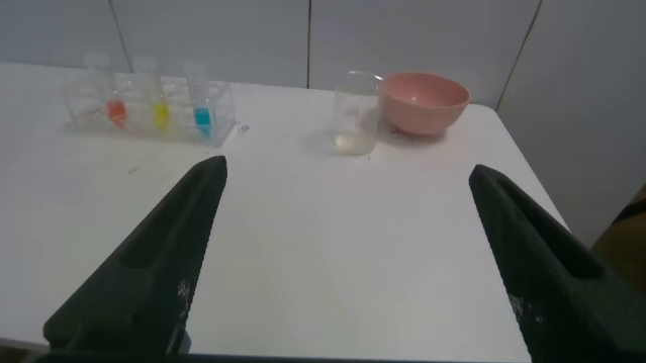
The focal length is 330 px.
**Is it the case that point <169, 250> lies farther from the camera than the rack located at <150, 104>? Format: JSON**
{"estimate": false}

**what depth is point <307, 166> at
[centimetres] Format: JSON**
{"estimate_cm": 49.1}

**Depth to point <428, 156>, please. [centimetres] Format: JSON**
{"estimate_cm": 52.6}

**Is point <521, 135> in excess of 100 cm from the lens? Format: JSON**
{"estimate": false}

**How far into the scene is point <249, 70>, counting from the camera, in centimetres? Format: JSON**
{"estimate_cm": 69.5}

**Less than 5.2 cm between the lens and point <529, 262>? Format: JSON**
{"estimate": false}

